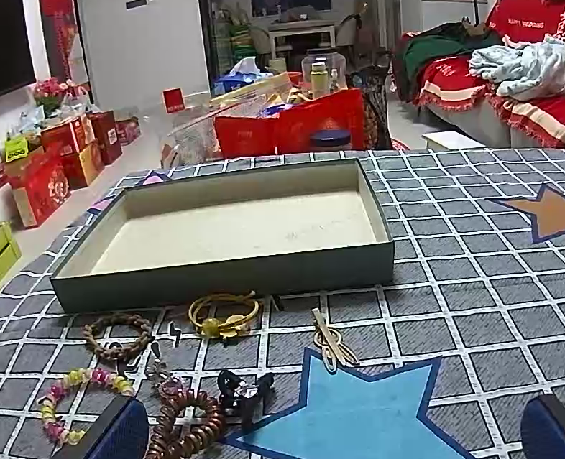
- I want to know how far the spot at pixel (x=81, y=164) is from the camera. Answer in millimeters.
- That's 2557 mm.
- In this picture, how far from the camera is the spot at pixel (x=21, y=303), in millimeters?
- Maybe 388 mm.
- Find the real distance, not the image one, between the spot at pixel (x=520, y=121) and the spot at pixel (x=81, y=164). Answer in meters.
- About 2.404 m, straight-line.
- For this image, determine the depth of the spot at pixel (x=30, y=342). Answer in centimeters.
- About 32.7 cm from the camera.
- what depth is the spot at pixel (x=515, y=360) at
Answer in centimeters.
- About 24.4 cm from the camera.
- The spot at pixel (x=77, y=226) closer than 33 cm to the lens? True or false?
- false
